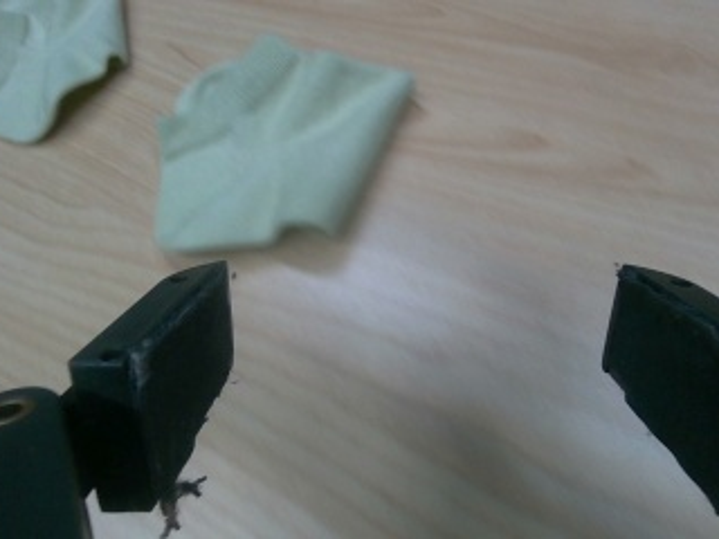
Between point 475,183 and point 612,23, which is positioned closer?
point 475,183

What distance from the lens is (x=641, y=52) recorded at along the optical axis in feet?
0.664

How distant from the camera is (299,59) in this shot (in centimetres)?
21.6

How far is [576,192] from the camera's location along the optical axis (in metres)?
0.174

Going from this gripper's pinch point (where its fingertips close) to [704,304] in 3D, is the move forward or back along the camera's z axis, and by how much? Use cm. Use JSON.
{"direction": "back", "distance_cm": 3.7}

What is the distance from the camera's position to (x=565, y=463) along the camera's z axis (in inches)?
5.23

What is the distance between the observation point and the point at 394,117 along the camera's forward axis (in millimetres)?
201

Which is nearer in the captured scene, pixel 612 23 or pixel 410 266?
pixel 410 266

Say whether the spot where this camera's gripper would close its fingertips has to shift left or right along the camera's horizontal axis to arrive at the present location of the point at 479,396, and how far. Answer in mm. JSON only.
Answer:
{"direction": "right", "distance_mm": 25}

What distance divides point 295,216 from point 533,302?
0.086 meters

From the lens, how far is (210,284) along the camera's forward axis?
88mm

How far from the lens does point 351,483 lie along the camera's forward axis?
5.42 inches

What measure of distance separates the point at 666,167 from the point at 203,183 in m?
0.175

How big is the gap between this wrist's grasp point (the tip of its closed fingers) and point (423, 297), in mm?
51

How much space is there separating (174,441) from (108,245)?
0.140 meters

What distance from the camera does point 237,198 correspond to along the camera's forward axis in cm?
19.0

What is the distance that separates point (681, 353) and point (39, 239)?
218 mm

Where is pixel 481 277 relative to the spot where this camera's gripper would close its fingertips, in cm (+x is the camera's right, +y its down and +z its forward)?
(3.0, -0.4, 5.1)

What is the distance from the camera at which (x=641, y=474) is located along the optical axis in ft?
0.423

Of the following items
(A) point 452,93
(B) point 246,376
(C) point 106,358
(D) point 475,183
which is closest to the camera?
(C) point 106,358

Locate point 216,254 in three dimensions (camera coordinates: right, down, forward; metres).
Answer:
(-0.053, -0.005, 0.182)

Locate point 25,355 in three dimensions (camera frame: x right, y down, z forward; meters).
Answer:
(-0.117, 0.030, 0.172)

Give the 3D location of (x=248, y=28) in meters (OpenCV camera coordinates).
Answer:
(-0.056, -0.122, 0.246)

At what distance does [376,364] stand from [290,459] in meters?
0.037

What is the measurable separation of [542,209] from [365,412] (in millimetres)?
94

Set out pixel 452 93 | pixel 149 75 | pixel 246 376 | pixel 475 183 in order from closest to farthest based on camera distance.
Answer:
pixel 246 376 < pixel 475 183 < pixel 452 93 < pixel 149 75

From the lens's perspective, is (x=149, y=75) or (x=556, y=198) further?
(x=149, y=75)
